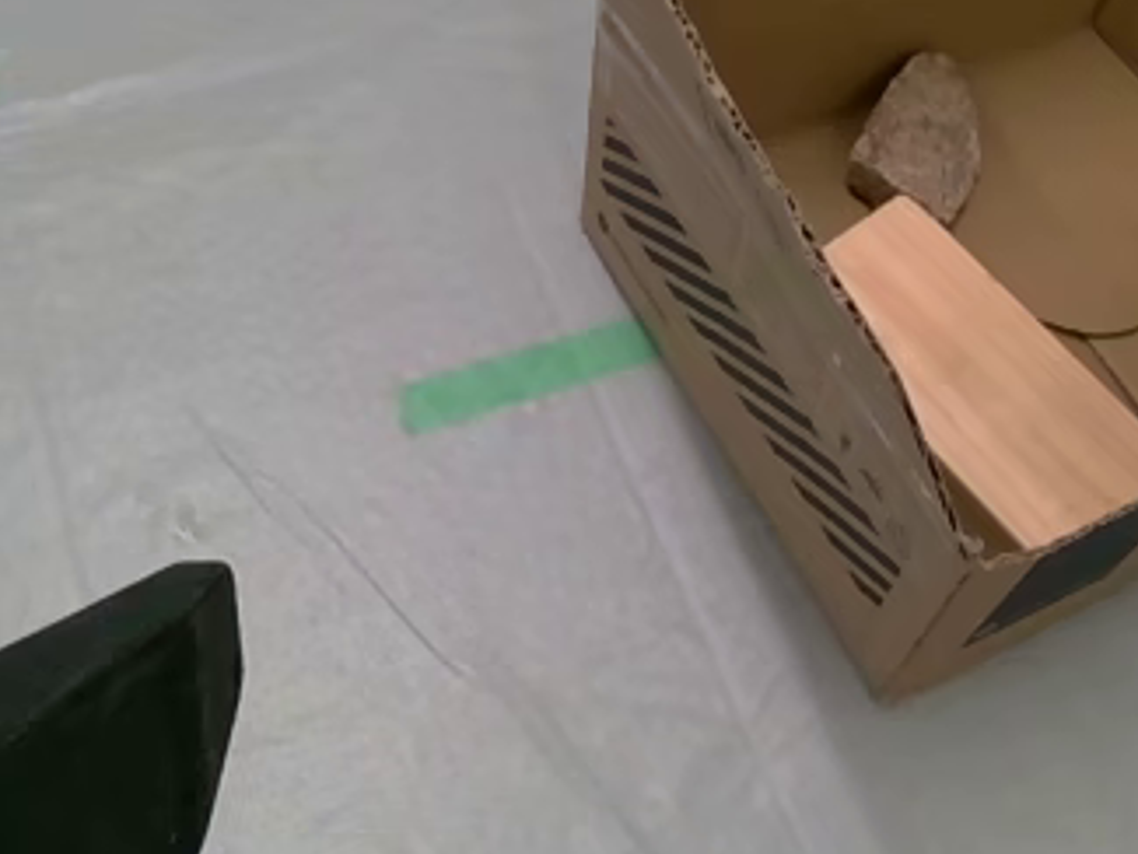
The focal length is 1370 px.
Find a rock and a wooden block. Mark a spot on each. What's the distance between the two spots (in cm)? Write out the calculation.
Rock: pixel (919, 141), depth: about 46.8 cm
Wooden block: pixel (1020, 421), depth: about 40.2 cm
Offset across the image: about 9.6 cm
Depth offset = 46.8 - 40.2 = 6.6 cm
Straight-line distance = sqrt(offset across the image^2 + depth offset^2) = sqrt(9.6^2 + 6.6^2) = 11.6 cm
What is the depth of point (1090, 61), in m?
0.526
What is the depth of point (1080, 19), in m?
0.526
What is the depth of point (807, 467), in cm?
36.9
